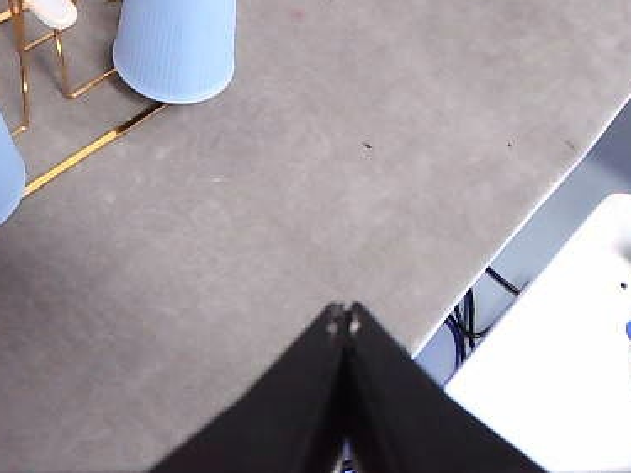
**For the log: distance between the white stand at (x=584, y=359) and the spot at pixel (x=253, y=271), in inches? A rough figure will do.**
10 inches

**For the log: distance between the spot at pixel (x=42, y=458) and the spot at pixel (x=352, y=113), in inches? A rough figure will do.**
13 inches

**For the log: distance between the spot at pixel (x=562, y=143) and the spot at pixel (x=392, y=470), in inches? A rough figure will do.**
24 inches

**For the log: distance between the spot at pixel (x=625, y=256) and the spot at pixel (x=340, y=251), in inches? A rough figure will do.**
9 inches

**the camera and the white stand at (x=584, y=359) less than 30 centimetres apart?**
no

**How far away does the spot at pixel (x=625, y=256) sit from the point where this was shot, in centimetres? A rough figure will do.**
61 centimetres

